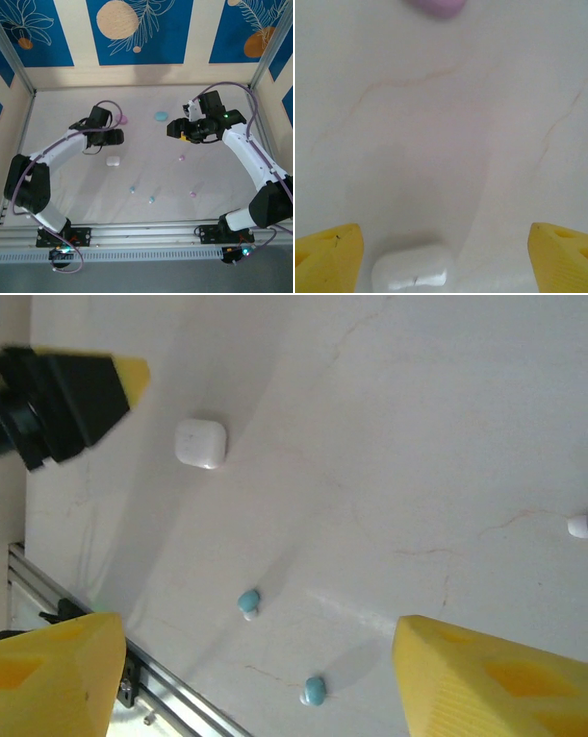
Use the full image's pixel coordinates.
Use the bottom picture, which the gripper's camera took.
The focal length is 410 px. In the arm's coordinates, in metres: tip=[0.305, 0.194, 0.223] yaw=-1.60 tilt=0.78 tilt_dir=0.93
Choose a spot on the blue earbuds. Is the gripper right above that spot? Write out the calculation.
Blue earbuds: at (249, 600)
Where the gripper would land: (466, 528)
Gap right in the image ≈ -0.173 m
Gap up in the image ≈ -0.083 m
Image right, in the arm's axes = (cos(yaw), sin(yaw)) = (cos(-1.60), sin(-1.60)) = (-0.029, -1.000)
Image up, in the arm's axes = (-sin(yaw), cos(yaw)) = (1.000, -0.029)
Move = gap right × image right + gap up × image up = -0.173 × (-0.029, -1.000) + (-0.083) × (1.000, -0.029) = (-0.078, 0.175) m
New position = tip + move = (0.305, 0.194) + (-0.078, 0.175) = (0.227, 0.369) m
Distance to move = √((-0.078)² + 0.175²) = 0.192 m
Lined up (within 0.02 m)? 0.192 ≥ 0.02, so no
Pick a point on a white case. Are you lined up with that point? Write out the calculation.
White case: at (201, 442)
Where the gripper would land: (466, 528)
Gap right in the image ≈ -0.221 m
Gap up in the image ≈ 0.059 m
Image right, in the arm's axes = (cos(yaw), sin(yaw)) = (cos(-1.60), sin(-1.60)) = (-0.029, -1.000)
Image up, in the arm's axes = (-sin(yaw), cos(yaw)) = (1.000, -0.029)
Move = gap right × image right + gap up × image up = -0.221 × (-0.029, -1.000) + 0.059 × (1.000, -0.029) = (0.065, 0.219) m
New position = tip + move = (0.305, 0.194) + (0.065, 0.219) = (0.370, 0.413) m
Distance to move = √(0.065² + 0.219²) = 0.228 m
Lined up (within 0.02 m)? 0.228 ≥ 0.02, so no
